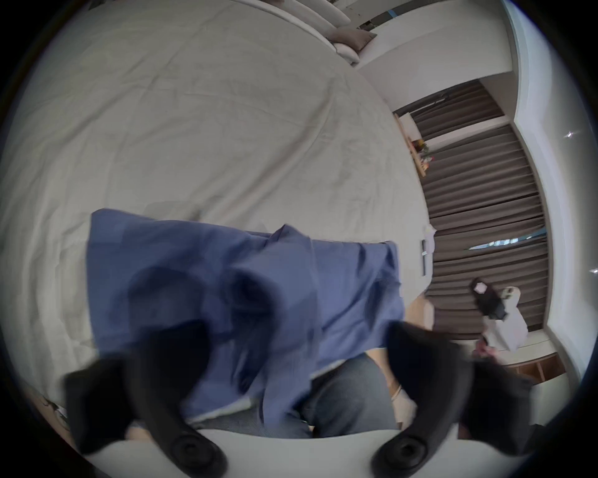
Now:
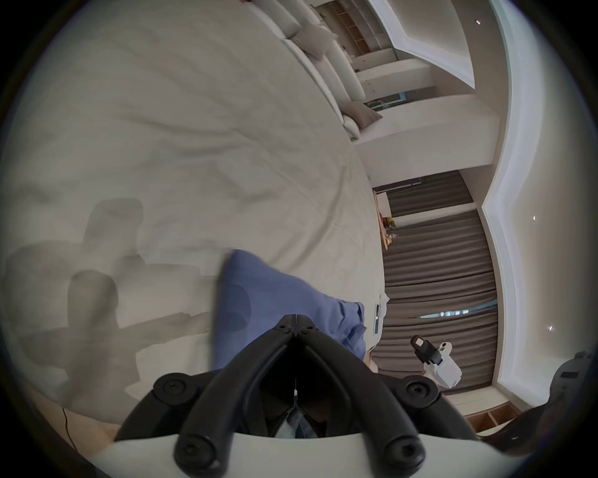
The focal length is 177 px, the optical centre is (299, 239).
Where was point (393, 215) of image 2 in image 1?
[424, 137]
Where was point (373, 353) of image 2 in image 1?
[428, 292]
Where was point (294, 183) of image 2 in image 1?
[226, 97]
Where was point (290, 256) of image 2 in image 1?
[223, 191]
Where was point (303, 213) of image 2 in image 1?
[249, 127]
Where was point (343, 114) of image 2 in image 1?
[332, 42]
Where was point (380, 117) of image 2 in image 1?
[375, 35]
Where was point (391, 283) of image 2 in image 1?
[436, 213]
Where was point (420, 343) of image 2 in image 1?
[481, 289]
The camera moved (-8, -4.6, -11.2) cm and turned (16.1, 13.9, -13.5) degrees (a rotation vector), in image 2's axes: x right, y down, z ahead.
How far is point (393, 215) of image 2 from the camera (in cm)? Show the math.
Match in image 1: (424, 137)
Lens distortion: too large to triangulate
Estimated depth ≈ 329.5 cm
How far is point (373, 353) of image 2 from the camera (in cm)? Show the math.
Match in image 1: (428, 292)
Lens distortion: too large to triangulate
Estimated depth ≈ 264.1 cm
